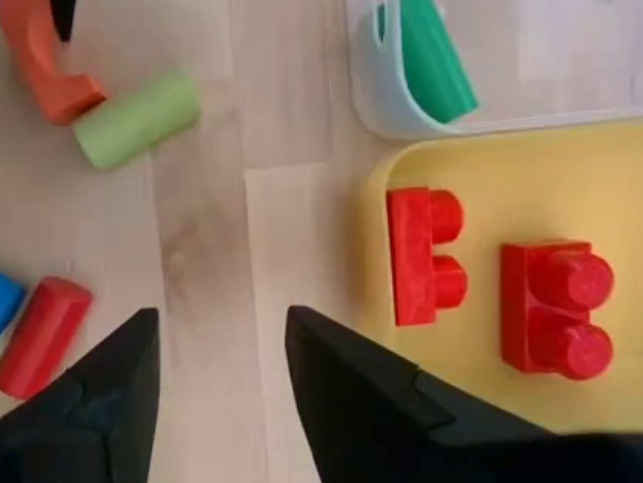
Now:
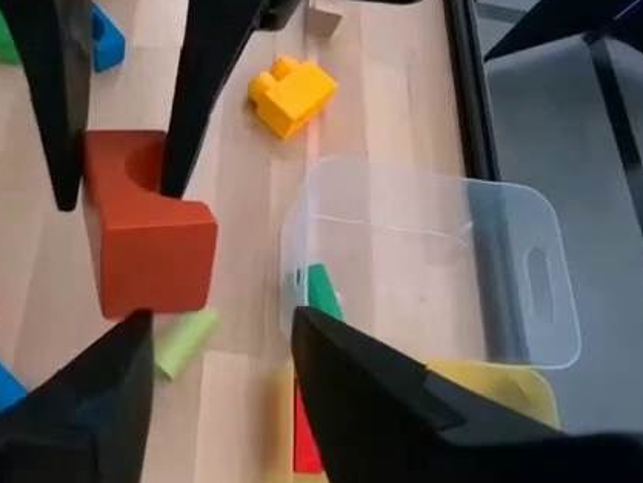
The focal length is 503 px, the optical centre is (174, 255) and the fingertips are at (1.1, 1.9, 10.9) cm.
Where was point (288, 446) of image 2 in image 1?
[384, 296]
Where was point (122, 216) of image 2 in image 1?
out of view
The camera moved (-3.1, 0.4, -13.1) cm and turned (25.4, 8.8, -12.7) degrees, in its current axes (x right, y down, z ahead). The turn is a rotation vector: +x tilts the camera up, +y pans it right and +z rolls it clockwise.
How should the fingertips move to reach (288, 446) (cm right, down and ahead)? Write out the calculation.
Same point in image 1: (384, 296)
Lens distortion: small
Without the rotation = (384, 296) rotated by (-25.4, -8.8, 12.7) degrees = (282, 581)
Disparity in y = 581 − 446 = 135 px
Pixels from centre = 581 − 255 = 326 px
Depth = (focal length × move down − pixels from centre × move ahead) / disparity = (503 × 0.4 − 326 × (-13.1)) / 135 = (201.2 − (-4270.6)) / 135 = 4471.8 / 135 = 33.1 cm
Right of the camera ≈ 7.6 cm
Down from the camera ≈ 12.7 cm
From the fingertips = (right, down, depth) − fingertips = (7.6, 12.7, 33.1) − (1.1, 1.9, 10.9) = (6.5, 10.8, 22.2) cm
Between the fingers? no
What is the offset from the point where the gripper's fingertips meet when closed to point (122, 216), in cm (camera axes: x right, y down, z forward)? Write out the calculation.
Same point in image 1: out of view, so can't triangulate
Depth ≈ 12.5 cm
Right of the camera = (x − centre x) × depth / focal length = (122 − 174) × 12.5 / 503 = -1.3 cm
Down from the camera = (y − centre y) × depth / focal length = (216 − 255) × 12.5 / 503 = -1.0 cm
From the fingertips = (right, down, depth) − fingertips = (-1.3, -1.0, 12.5) − (1.1, 1.9, 10.9) = (-2.4, -2.9, 1.6) cm
Between the fingers? no
